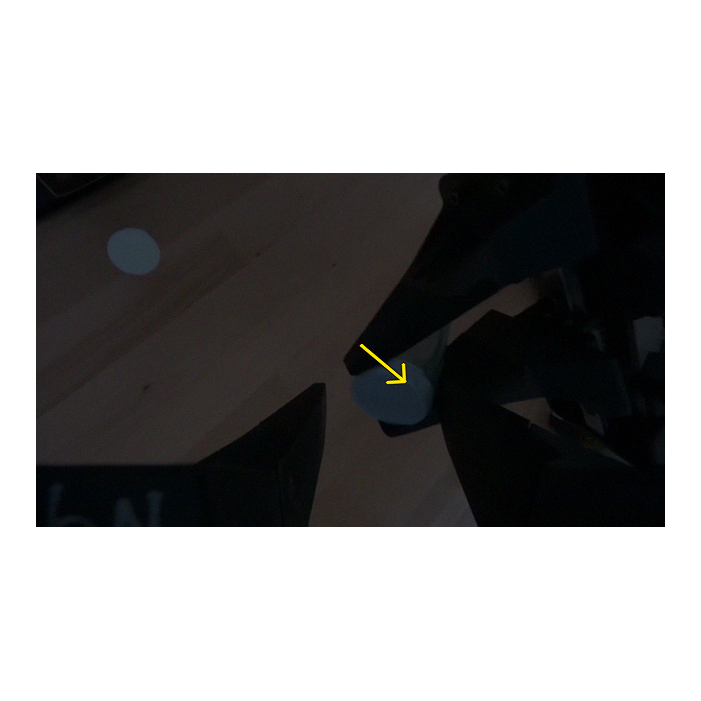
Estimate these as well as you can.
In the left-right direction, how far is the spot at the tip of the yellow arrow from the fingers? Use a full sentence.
Measured left/right from the fingertips, the spot at the tip of the yellow arrow sits 0.6 cm right.

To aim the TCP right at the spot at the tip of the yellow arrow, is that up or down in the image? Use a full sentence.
To point straight at the spot at the tip of the yellow arrow, the robot's hand shifts in its camera picture up.

